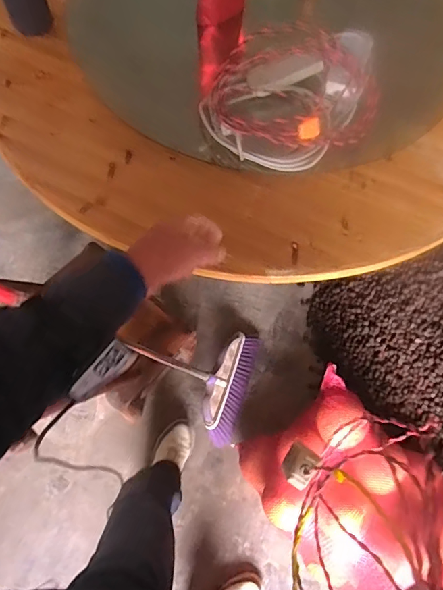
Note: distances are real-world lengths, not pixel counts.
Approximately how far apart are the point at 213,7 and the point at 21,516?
1489 millimetres

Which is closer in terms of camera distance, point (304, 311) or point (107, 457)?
point (107, 457)

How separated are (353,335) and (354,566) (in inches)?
26.71

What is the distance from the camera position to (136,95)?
58.26 inches

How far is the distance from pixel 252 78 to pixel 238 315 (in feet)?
2.788

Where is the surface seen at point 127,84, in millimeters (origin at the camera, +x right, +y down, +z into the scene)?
(-315, -711, 1454)

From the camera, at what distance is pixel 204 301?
5.234 feet

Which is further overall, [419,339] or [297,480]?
[419,339]

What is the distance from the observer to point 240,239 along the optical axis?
851 mm

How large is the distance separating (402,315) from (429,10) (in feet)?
2.792

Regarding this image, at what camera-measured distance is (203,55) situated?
3.671ft

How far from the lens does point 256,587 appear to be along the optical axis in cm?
125.2

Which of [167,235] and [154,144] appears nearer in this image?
[167,235]

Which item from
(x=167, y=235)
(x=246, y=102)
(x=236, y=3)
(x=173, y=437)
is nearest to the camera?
(x=167, y=235)

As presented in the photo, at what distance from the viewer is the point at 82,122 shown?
963 mm

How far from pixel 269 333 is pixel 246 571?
2.414 feet

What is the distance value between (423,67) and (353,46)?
18.2cm

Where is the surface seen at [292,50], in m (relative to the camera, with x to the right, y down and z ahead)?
(0.156, -0.538, 0.952)

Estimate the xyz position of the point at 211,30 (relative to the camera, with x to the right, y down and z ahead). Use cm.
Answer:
(-2.4, -66.2, 107.8)

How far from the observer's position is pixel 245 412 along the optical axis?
149.5cm

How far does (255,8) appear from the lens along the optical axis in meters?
1.189

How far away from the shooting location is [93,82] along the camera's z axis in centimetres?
139.6

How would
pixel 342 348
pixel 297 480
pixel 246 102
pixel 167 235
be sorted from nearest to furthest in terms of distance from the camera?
pixel 167 235, pixel 297 480, pixel 246 102, pixel 342 348
